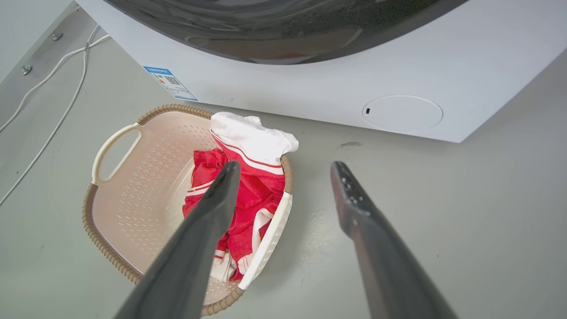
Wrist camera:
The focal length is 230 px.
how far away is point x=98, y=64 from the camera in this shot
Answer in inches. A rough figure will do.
30 in

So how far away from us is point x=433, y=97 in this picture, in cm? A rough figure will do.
32 cm

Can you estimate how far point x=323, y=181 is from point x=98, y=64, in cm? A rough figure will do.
89 cm

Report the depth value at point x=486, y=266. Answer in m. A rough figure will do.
0.35 m

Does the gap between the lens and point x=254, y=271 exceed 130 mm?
yes

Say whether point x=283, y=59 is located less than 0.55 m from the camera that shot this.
yes

